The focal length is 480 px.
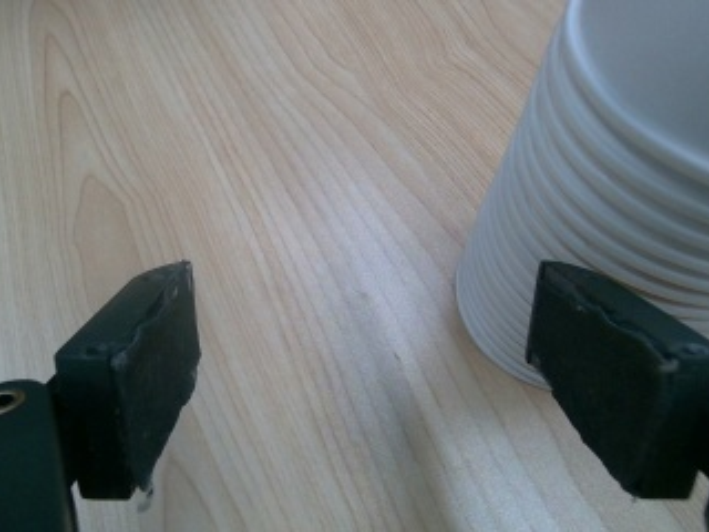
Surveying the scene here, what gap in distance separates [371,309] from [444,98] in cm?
11.2

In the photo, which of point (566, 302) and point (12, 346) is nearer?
point (566, 302)

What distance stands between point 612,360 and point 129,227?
0.17m

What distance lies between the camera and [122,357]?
6.4 cm

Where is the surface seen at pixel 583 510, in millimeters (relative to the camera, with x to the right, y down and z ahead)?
(67, 71, 144)

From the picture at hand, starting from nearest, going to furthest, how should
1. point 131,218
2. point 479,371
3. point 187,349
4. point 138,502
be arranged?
point 187,349, point 138,502, point 479,371, point 131,218

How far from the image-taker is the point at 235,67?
0.23 meters

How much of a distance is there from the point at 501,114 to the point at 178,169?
146 mm

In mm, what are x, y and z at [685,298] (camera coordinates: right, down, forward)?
(67, 6, 101)

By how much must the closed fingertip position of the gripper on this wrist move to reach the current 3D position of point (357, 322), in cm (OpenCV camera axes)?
(-0.1, 1.4, 5.8)

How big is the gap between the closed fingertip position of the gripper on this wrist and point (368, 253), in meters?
0.07

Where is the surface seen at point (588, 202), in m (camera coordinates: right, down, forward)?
(0.044, -0.012, 0.095)

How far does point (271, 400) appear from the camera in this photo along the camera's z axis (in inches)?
6.19

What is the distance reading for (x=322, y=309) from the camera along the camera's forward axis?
0.569ft

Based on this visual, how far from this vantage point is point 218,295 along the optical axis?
17.5 cm

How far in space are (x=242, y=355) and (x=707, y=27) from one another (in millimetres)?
144

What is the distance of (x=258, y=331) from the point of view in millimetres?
169

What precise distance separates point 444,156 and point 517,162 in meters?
0.10

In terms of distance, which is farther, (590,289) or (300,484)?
(300,484)

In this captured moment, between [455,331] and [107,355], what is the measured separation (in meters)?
0.13

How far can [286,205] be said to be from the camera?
7.68 inches

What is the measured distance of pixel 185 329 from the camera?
0.09m

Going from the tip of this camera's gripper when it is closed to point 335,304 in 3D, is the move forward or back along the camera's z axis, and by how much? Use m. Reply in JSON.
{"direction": "forward", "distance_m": 0.061}

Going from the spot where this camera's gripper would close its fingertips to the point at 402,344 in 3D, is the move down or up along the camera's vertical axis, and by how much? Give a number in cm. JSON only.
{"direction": "down", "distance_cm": 2.1}

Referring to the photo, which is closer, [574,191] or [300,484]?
[574,191]

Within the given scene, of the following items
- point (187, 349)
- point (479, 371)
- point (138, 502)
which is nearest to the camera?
point (187, 349)

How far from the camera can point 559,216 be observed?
0.10 meters
